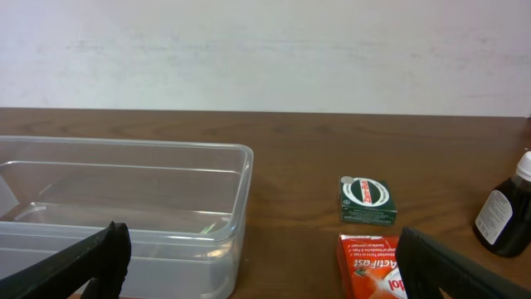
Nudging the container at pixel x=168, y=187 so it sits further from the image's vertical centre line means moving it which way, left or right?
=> Left.
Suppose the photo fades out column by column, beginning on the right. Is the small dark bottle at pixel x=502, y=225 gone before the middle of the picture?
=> Yes.
